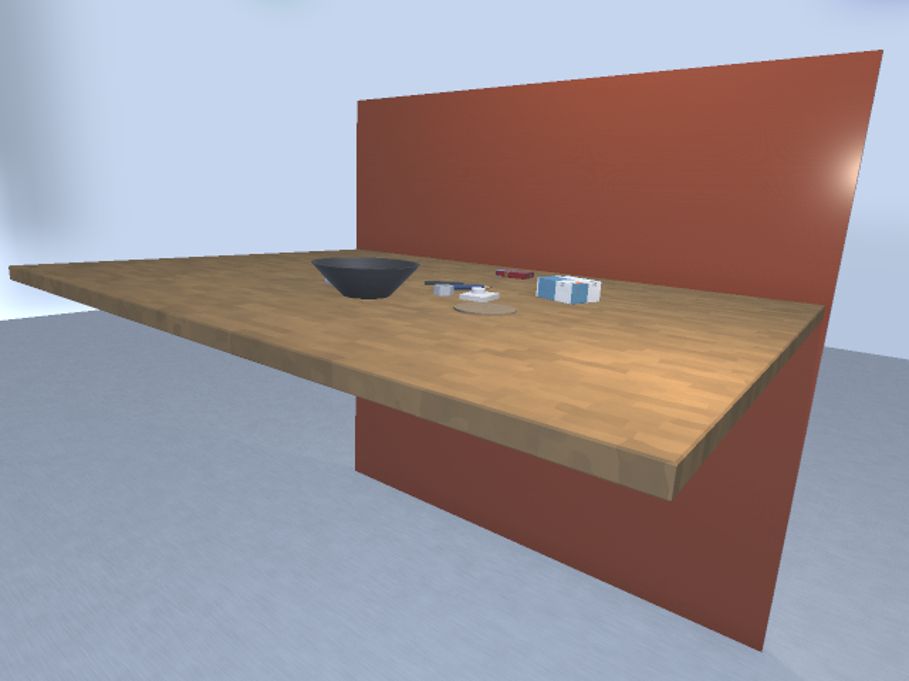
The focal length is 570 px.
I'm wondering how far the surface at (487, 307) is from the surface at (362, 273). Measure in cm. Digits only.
20.8

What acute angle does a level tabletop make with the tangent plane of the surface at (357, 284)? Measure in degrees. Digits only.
47

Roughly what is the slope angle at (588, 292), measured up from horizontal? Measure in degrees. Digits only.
90

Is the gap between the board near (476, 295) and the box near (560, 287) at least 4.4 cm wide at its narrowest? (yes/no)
Yes

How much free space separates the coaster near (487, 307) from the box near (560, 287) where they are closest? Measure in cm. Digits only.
13.0

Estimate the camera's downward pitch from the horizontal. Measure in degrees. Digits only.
14

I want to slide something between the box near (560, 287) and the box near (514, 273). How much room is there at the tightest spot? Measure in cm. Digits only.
21.4

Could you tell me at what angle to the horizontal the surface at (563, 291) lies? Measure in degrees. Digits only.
90

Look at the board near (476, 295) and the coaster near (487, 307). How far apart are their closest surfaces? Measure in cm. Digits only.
2.2

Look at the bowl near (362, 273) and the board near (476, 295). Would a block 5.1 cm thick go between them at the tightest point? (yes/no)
Yes

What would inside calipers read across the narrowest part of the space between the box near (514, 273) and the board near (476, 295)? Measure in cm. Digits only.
29.4

